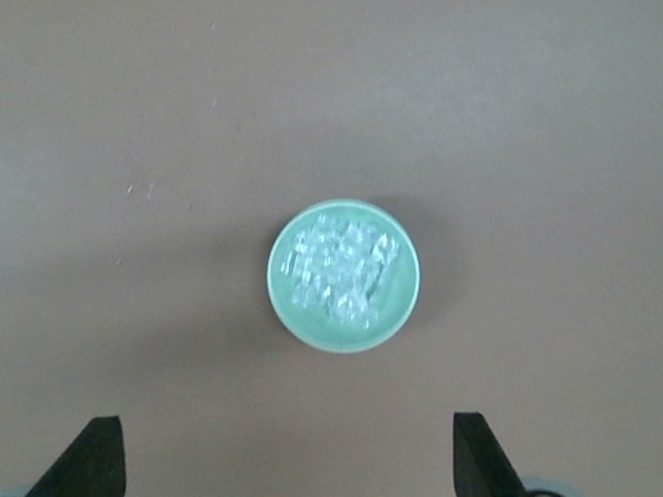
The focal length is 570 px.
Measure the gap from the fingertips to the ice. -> 36.8 centimetres
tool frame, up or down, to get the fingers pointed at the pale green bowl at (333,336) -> down
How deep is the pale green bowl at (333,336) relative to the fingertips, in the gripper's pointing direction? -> 35.8 centimetres
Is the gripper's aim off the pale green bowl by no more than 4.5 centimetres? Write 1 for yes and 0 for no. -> 0
